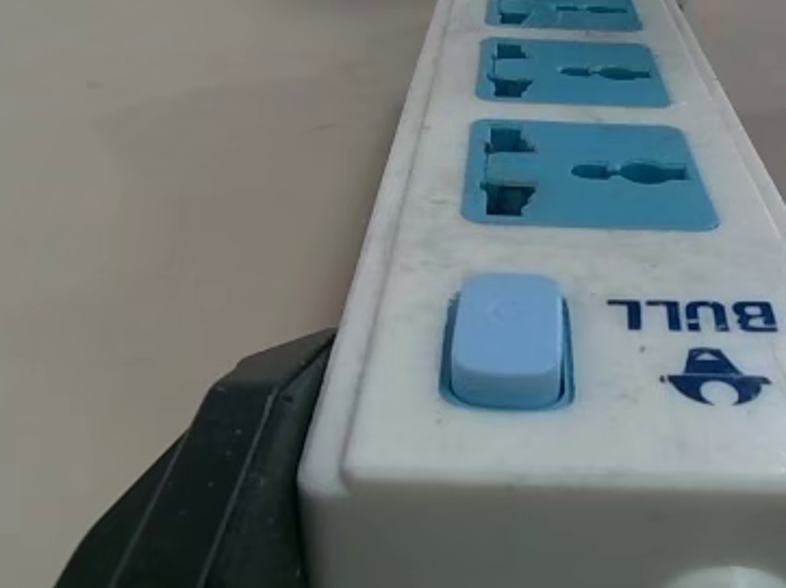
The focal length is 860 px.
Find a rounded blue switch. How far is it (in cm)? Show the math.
Location: (506, 350)
Endpoints: (450, 341), (565, 341)
Size in the image = 565 − 450 = 115 px
Actual size ≈ 1.1 cm
Depth = focal length × actual size / size in the image = 860 × 1.1 / 115 = 8.2 cm
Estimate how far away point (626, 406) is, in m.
0.082
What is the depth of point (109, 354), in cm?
13.8
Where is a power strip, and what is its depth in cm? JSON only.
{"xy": [606, 432], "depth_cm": 7.9}
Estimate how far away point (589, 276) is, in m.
0.101
